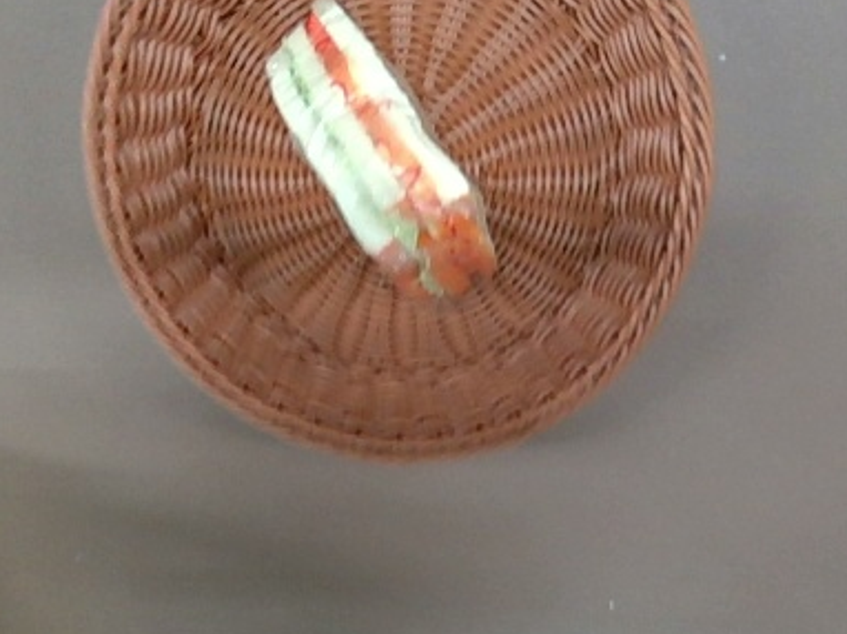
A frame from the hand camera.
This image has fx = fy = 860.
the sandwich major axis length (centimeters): 14
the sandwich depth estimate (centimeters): 35
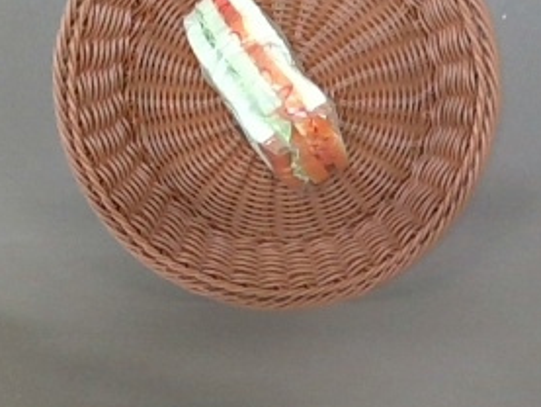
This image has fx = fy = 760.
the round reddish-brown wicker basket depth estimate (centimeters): 54
